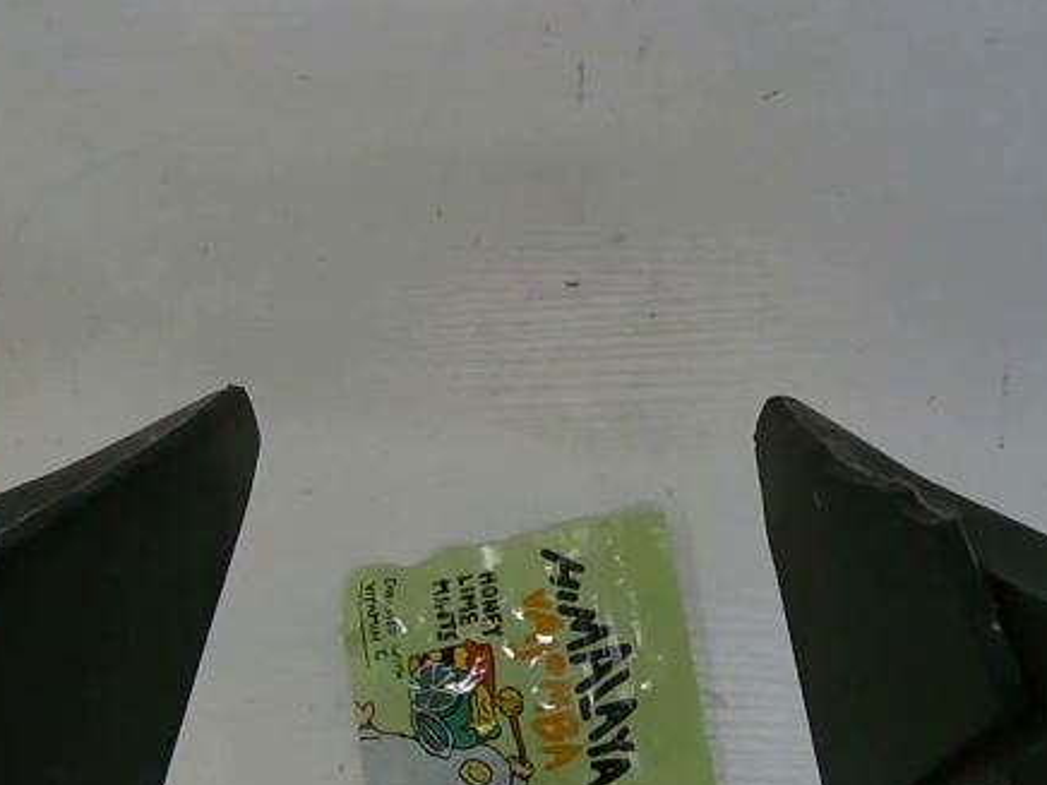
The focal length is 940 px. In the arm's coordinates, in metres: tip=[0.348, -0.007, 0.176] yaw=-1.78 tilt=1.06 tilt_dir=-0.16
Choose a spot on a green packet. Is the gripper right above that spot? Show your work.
Green packet: pixel (524, 678)
Spot straight below the gripper: (564, 448)
Gap right in the picture ≈ -0.012 m
Gap up in the picture ≈ -0.071 m
Picture right, in the arm's axes = (cos(yaw), sin(yaw)) = (cos(-1.78), sin(-1.78)) = (-0.208, -0.978)
Picture up, in the arm's axes = (-sin(yaw), cos(yaw)) = (0.978, -0.208)
Move = gap right × picture right + gap up × picture up = -0.012 × (-0.208, -0.978) + (-0.071) × (0.978, -0.208) = (-0.067, 0.027) m
New position = tip + move = (0.348, -0.007) + (-0.067, 0.027) = (0.281, 0.020) m
Distance to move = √((-0.067)² + 0.027²) = 0.072 m
Lined up (within 0.02 m)? 0.072 ≥ 0.02, so no
